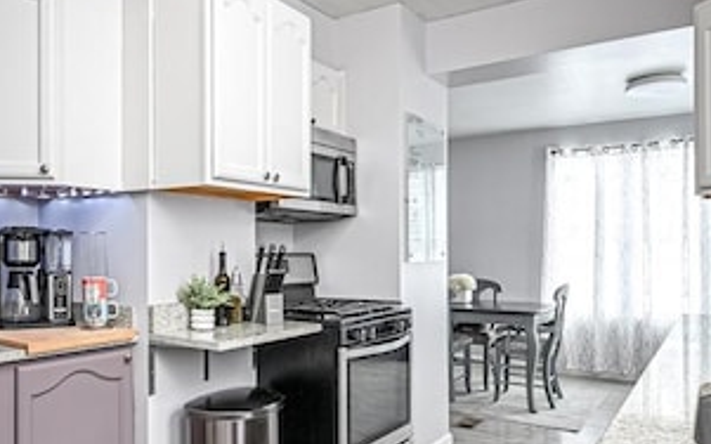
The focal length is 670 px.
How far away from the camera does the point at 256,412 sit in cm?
248

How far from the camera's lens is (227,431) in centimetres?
241

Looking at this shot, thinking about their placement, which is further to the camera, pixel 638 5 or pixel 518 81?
pixel 518 81

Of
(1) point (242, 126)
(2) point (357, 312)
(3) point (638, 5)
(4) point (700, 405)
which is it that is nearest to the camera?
(4) point (700, 405)

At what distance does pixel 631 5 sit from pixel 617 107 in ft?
9.20

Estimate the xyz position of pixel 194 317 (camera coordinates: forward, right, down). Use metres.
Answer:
(2.58, -0.64, 0.38)

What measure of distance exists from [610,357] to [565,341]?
0.40 meters

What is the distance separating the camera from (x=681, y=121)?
22.4 ft

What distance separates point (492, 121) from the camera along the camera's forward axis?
268 inches

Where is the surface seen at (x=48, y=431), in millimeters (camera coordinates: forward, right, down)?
(2031, -1021, 697)

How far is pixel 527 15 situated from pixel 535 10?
0.12ft

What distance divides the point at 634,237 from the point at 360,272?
3938mm

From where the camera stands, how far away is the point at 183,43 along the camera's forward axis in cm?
248

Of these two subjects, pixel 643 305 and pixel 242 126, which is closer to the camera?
pixel 242 126

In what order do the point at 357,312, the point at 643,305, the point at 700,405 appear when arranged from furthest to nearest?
the point at 643,305 > the point at 357,312 > the point at 700,405

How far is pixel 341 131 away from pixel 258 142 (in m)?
1.21

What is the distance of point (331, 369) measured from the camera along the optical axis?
9.43ft

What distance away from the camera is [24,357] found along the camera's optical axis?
1.95m

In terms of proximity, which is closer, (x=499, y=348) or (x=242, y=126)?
(x=242, y=126)

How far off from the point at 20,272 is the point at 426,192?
241cm

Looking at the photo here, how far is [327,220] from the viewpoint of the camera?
3819 mm

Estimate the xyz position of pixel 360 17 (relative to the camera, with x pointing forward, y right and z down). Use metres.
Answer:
(3.94, -0.02, -1.11)

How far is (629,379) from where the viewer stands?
6780 mm
